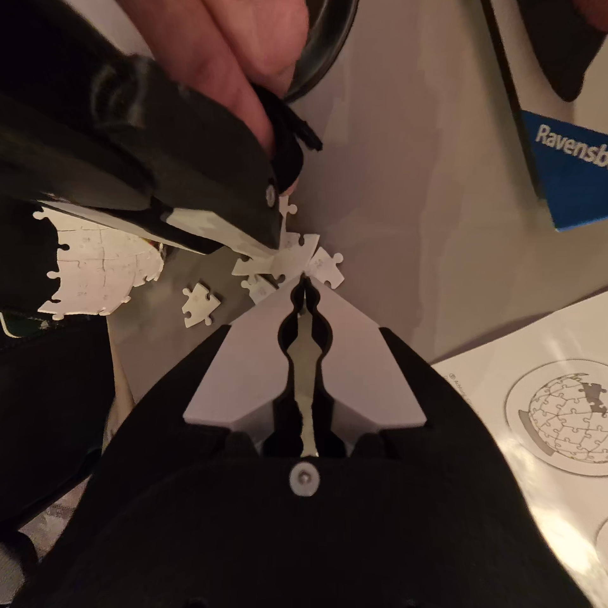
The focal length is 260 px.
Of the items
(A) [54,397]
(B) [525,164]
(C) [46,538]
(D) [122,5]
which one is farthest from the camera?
(C) [46,538]

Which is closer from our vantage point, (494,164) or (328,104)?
(494,164)

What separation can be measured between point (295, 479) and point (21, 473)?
33.1cm

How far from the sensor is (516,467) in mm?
125

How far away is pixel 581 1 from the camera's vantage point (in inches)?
2.71

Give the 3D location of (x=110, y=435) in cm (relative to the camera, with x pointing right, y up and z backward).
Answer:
(-22.9, -15.6, -30.2)

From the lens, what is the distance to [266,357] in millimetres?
82

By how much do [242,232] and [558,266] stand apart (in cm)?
13.2

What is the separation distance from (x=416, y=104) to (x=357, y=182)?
1.65 inches

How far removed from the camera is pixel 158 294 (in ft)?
0.701

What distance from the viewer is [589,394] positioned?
0.364 ft

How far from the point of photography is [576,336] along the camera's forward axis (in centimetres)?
11.0

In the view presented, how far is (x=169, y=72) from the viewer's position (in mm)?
50

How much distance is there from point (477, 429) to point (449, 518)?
26 mm

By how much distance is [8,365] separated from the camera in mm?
211

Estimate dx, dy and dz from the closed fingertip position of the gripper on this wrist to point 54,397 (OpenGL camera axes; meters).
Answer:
(-0.239, -0.104, -0.091)

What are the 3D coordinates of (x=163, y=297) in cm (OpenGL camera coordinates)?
(-11.7, 0.5, -21.2)

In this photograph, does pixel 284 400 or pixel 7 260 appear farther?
pixel 7 260

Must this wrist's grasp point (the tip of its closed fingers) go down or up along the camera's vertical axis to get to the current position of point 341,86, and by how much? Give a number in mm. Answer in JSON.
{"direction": "up", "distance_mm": 99}

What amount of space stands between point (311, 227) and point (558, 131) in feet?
0.345

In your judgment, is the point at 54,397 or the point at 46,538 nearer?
the point at 54,397

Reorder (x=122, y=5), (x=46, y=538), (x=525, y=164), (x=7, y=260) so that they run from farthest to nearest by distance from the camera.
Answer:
(x=46, y=538) → (x=7, y=260) → (x=525, y=164) → (x=122, y=5)

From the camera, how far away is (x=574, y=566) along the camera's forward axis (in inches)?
4.71

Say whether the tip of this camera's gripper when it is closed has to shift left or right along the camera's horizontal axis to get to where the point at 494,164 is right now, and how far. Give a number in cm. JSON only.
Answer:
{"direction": "right", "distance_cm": 8.4}

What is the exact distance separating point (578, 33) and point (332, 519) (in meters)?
0.137

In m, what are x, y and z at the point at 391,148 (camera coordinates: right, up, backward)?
(0.044, 0.078, -0.129)

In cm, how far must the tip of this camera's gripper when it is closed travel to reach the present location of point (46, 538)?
321.1
